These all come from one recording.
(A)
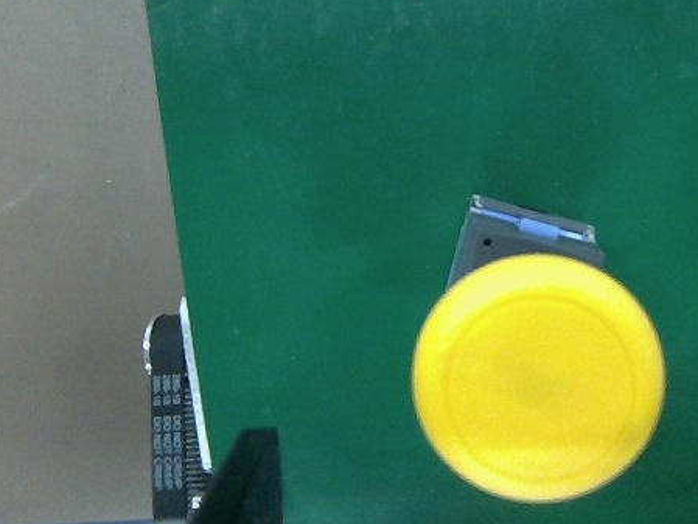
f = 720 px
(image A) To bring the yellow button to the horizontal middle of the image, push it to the left.
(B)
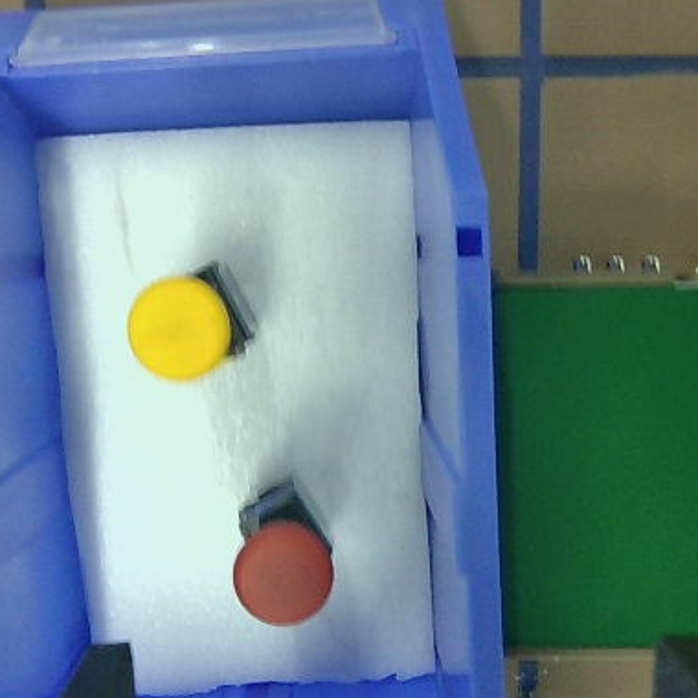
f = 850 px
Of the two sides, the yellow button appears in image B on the left.
